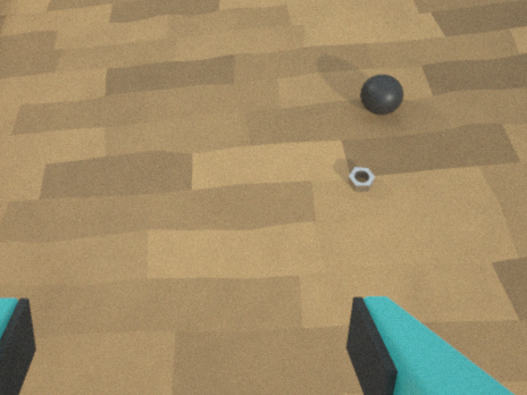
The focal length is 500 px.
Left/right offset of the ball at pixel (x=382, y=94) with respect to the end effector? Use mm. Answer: The side offset from the fingertips to the ball at pixel (x=382, y=94) works out to 178 millimetres to the right.
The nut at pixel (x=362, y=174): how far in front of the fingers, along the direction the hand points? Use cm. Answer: For the fingertips to be even with the nut at pixel (x=362, y=174), the arm must advance 31.6 centimetres.
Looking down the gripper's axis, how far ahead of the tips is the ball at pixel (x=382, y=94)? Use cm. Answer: The remaining forward travel before the fingers are even with the ball at pixel (x=382, y=94) is 35.8 centimetres.
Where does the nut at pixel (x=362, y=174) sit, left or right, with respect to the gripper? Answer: From the hand's current position, the nut at pixel (x=362, y=174) is to the right.
